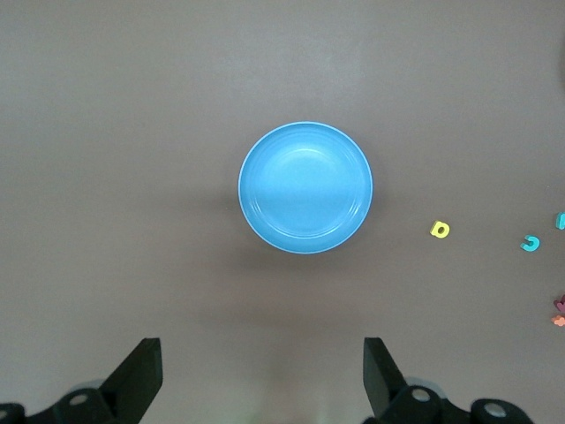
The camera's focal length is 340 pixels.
[INFO] the blue plate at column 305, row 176 left-right relation to gripper: right
[INFO] forward gap from the jaw tips along the approach axis to the blue plate: 14.3 inches
